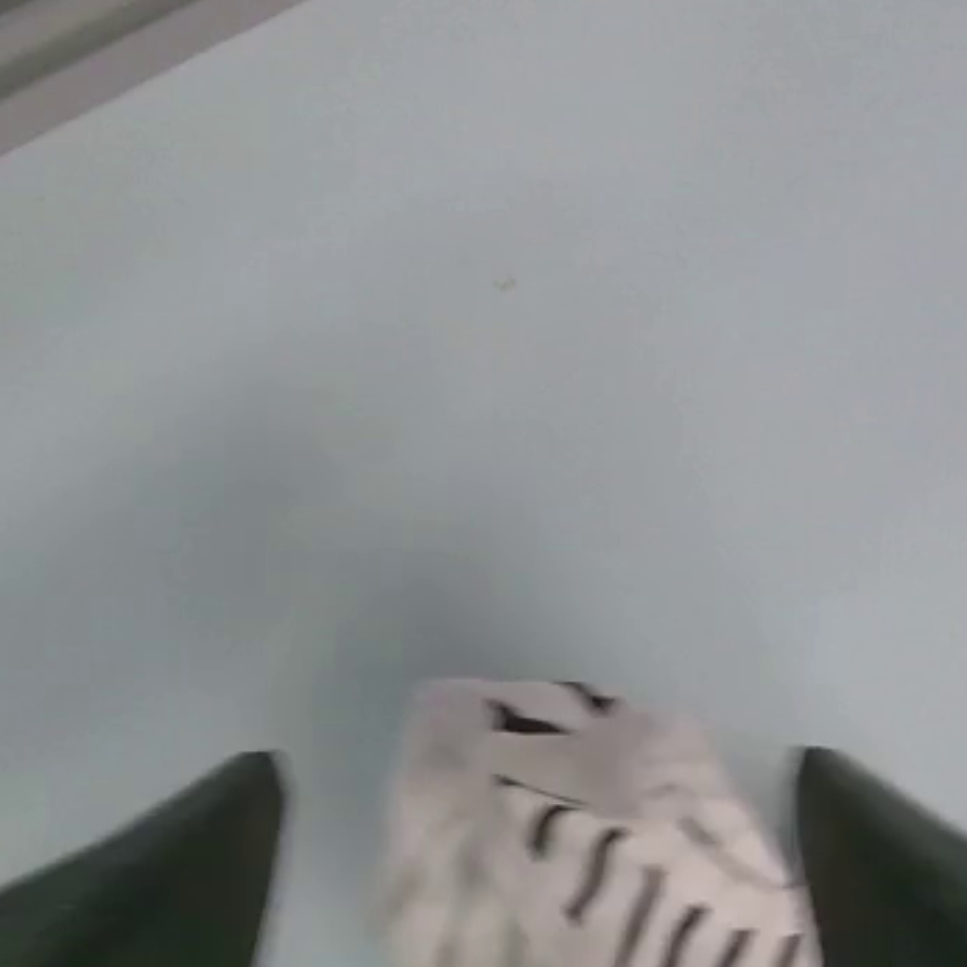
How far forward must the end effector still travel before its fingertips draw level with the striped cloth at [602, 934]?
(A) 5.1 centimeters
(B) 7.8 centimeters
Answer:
A
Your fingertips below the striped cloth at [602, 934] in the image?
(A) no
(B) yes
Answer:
A
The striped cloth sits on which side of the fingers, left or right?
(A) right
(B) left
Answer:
A
